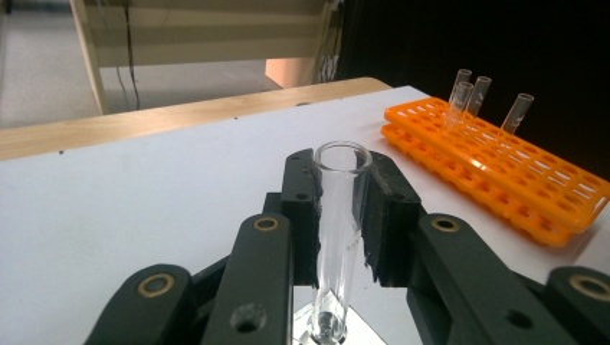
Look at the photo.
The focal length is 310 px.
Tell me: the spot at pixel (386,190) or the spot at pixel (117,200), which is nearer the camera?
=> The spot at pixel (386,190) is nearer the lens.
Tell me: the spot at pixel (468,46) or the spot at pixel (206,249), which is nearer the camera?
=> The spot at pixel (206,249) is nearer the lens.
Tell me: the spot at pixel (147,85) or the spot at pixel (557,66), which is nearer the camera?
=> The spot at pixel (557,66) is nearer the lens.
